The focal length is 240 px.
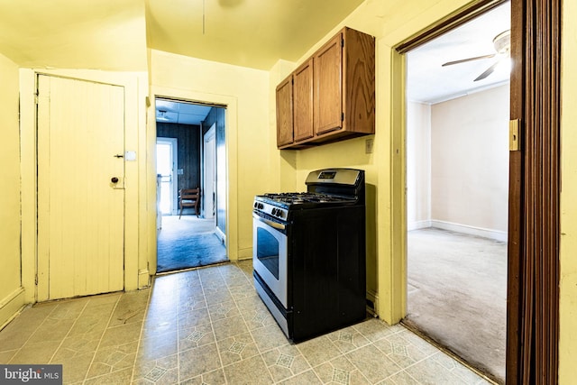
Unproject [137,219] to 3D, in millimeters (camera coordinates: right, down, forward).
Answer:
(-1478, 265, 2332)

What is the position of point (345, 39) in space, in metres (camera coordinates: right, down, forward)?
(0.42, -1.14, 1.77)

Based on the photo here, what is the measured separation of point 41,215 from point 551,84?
338cm

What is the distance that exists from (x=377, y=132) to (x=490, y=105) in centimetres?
381

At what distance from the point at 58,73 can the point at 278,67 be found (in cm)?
217

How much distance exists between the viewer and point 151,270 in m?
2.66

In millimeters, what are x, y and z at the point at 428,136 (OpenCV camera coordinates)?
(3032, -1209, 5152)

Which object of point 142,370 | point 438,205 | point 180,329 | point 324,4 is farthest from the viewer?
point 438,205

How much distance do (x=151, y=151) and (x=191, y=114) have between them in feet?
12.9

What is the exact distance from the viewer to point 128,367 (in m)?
1.34

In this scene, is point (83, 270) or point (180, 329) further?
point (83, 270)

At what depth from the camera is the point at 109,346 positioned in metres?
1.51

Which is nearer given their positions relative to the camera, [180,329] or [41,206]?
[180,329]

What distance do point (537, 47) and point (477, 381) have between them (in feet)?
5.19

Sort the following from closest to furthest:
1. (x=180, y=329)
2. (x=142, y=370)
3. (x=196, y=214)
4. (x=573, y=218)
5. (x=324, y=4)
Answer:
(x=573, y=218)
(x=142, y=370)
(x=180, y=329)
(x=324, y=4)
(x=196, y=214)

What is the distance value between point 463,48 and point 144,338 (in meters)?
4.26

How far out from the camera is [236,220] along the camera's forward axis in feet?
10.3

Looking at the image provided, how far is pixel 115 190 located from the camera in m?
2.27

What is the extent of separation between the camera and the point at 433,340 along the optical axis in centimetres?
157

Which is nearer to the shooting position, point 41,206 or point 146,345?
point 146,345

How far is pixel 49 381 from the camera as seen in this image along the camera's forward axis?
49.4 inches

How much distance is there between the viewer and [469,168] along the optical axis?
4469mm

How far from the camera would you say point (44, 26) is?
1755 millimetres
